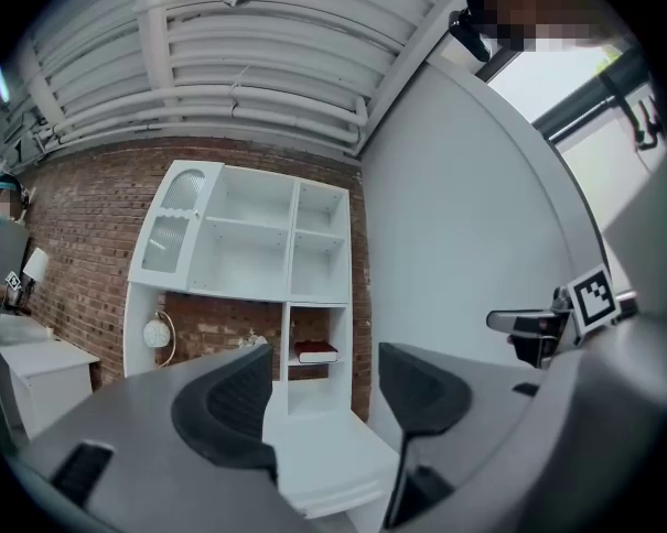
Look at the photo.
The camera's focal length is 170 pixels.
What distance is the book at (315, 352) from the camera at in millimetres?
It's about 626 mm away.
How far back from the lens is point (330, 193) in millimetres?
About 937 mm.
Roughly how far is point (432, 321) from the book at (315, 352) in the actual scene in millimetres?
My estimate is 549 mm.
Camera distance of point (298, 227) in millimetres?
Estimated at 1036 mm.
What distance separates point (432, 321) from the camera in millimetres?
704 mm from the camera.
